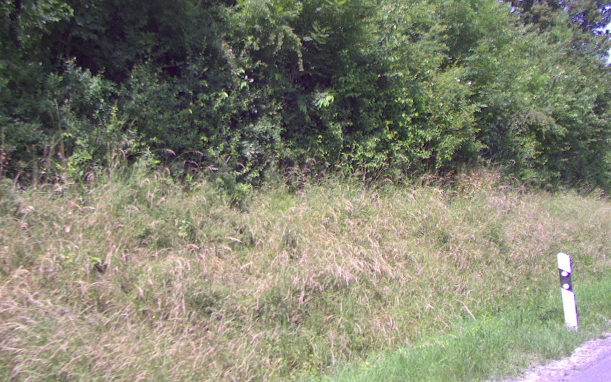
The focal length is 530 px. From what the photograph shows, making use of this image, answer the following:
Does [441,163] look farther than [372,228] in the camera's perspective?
Yes

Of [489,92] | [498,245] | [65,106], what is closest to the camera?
[65,106]

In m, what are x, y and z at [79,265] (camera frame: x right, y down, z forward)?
(-2.03, 0.64, 4.55)

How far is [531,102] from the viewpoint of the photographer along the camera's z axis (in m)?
19.0

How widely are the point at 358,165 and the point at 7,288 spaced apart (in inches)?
311

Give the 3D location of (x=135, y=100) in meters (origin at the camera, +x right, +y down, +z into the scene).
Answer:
(-2.52, -1.29, 7.67)

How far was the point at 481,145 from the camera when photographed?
1518 centimetres

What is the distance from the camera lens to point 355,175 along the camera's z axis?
1103 cm

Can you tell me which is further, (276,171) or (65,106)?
(276,171)

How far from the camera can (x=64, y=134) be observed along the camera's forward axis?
21.9 feet

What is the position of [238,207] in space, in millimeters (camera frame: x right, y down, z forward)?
(-1063, 245, 8290)

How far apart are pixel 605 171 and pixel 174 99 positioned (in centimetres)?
2440

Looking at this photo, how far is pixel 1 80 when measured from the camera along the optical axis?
22.0 feet

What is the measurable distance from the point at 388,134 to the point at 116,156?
6.42 metres

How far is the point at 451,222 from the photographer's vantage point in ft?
35.2

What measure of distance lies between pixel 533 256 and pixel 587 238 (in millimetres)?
5210

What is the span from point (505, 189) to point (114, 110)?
1227cm

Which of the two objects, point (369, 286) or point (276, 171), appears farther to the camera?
point (276, 171)

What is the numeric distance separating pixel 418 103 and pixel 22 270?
1029 cm

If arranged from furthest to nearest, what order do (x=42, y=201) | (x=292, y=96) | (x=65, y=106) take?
(x=292, y=96), (x=65, y=106), (x=42, y=201)

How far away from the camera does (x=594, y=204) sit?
20002 mm

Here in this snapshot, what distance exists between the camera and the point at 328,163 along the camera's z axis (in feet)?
35.5

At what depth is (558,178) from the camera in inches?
843
